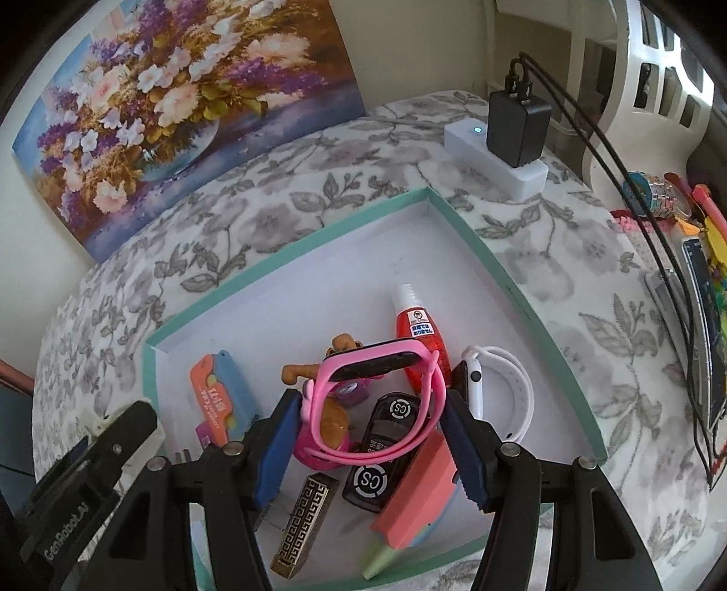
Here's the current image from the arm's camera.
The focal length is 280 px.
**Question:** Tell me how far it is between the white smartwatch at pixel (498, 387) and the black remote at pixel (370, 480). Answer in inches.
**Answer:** around 3.8 inches

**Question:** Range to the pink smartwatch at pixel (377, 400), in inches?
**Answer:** around 6.2 inches

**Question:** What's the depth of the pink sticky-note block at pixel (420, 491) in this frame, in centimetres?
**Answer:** around 11.3 centimetres

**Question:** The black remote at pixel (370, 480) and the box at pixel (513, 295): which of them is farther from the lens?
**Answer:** the box

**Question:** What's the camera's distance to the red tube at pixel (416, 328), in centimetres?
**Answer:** around 16.5 centimetres

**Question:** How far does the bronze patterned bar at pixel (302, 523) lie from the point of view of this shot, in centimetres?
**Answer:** around 12.9 centimetres

